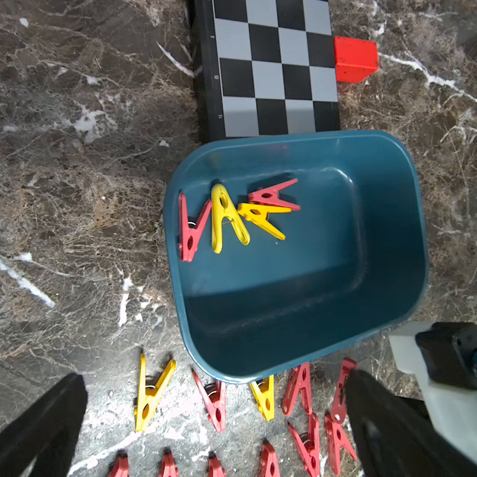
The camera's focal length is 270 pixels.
**Moving the small red block at (354, 58) away from the photo's centre by pushing: which side is the pusher on, left or right?**
left

**For someone being photographed and looking back at this camera, is the teal storage box at (313, 289) on their right or left?**
left

